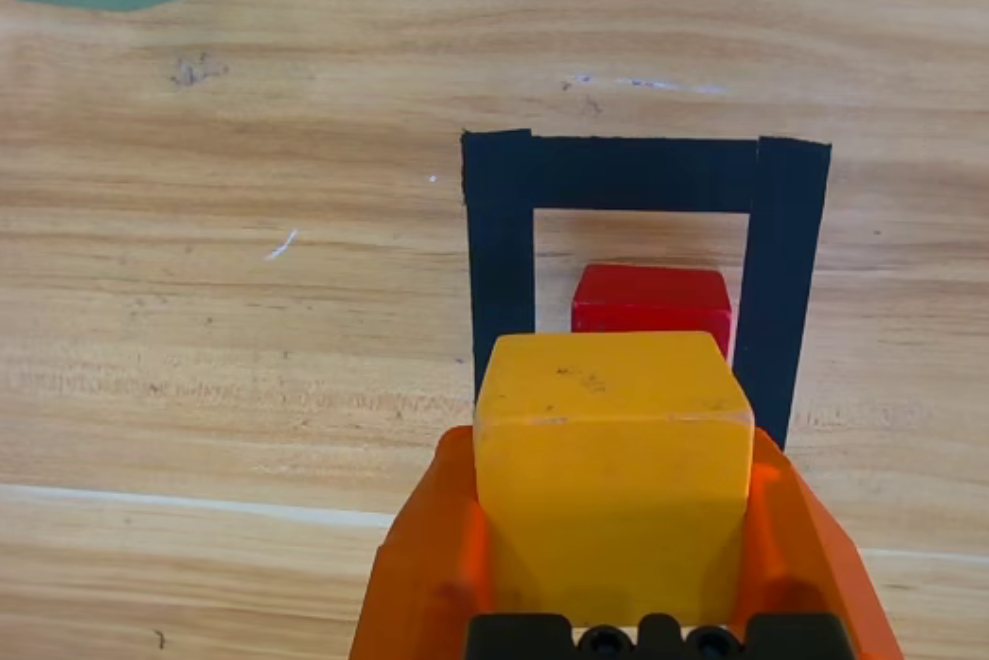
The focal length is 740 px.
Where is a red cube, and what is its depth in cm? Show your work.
Pixel: (655, 299)
Edge pixels: (576, 289), (732, 316)
Size in pixels = sqrt((732 - 576)^2 + (316 - 289)^2) = 158 px
True size: about 4.0 cm
Distance from the camera = focal length * true size / size in pixels = 740 * 4.0 / 158 = 18.7 cm
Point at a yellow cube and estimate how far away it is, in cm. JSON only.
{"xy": [613, 464], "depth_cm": 11.5}
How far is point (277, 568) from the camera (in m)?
0.283
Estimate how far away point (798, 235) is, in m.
0.212
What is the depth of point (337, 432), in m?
0.254
